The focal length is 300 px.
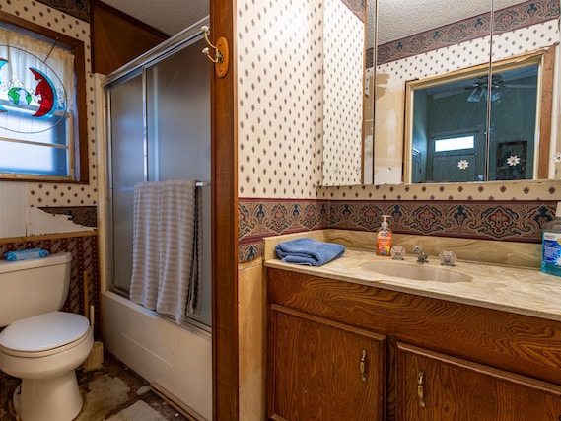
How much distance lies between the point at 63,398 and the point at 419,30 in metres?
2.34

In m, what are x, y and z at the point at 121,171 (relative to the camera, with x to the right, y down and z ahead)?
(-1.00, -0.25, 1.88)

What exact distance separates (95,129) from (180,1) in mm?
994

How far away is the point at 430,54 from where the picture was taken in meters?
1.31

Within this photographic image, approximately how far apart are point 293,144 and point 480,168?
75 cm

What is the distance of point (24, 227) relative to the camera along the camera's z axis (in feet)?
5.54

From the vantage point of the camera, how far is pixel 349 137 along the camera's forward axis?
151cm

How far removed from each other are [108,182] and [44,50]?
0.86m

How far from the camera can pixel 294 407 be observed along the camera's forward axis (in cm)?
113

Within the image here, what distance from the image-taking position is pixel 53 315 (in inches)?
63.0

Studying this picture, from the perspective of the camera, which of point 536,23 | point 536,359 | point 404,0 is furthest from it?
point 404,0

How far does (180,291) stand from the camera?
1.37 meters

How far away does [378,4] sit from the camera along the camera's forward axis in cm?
144

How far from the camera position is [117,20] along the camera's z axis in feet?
6.74

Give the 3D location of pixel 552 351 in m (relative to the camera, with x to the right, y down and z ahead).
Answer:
(0.62, 0.32, 0.69)

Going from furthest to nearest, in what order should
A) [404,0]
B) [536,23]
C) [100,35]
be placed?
[100,35]
[404,0]
[536,23]

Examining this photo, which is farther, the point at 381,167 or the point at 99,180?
the point at 99,180

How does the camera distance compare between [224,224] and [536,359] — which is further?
[224,224]

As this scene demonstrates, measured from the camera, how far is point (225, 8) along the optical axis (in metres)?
1.06

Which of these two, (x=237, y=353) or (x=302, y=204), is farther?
(x=302, y=204)

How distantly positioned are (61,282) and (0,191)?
586mm

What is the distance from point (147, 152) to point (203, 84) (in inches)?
22.1

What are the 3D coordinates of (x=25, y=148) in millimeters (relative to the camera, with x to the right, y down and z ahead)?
(-1492, -363, 1731)
